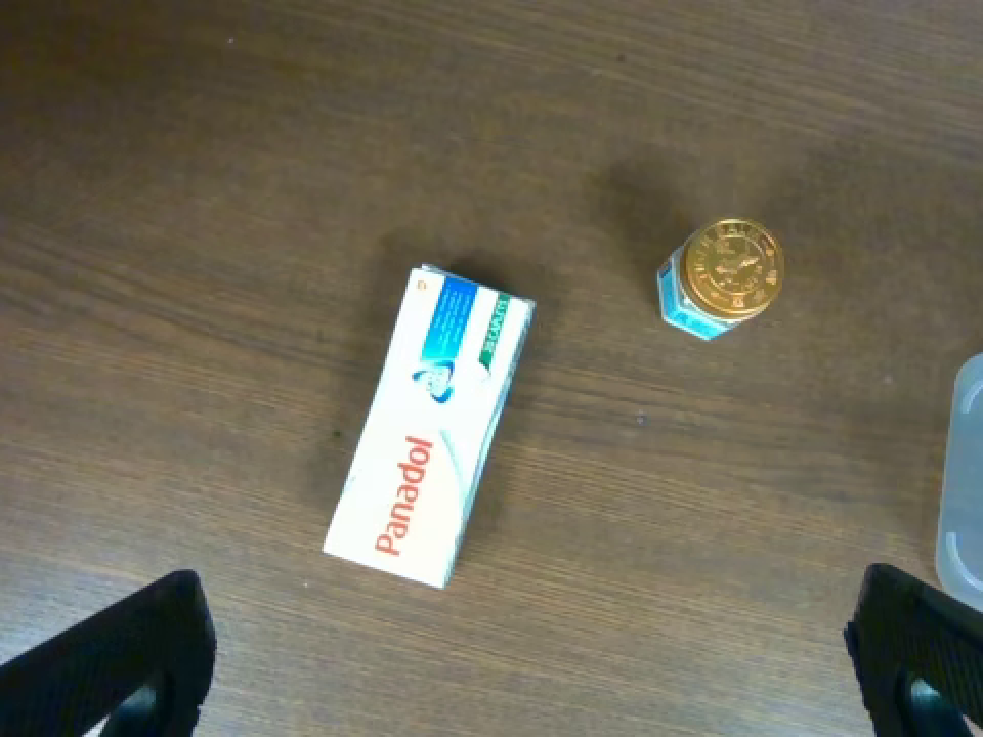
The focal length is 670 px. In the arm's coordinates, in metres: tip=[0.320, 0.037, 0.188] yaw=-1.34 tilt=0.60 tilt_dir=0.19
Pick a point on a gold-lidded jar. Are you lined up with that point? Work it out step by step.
Gold-lidded jar: pixel (725, 273)
Where the gripper would land if lowered vertically: (523, 512)
Error right in the picture ≈ 0.076 m
Error up in the picture ≈ 0.093 m
Picture right, in the arm's axes = (cos(yaw), sin(yaw)) = (cos(-1.34), sin(-1.34)) = (0.229, -0.973)
Picture up, in the arm's axes = (-sin(yaw), cos(yaw)) = (0.973, 0.229)
Move = error right · picture right + error up · picture up = 0.076 · (0.229, -0.973) + 0.093 · (0.973, 0.229) = (0.108, -0.053) m
New position = tip + move = (0.320, 0.037) + (0.108, -0.053) = (0.428, -0.016) m
Distance to move = √(0.108² + (-0.053)²) = 0.120 m
Lined up (within 0.02 m)? 0.120 ≥ 0.02, so no
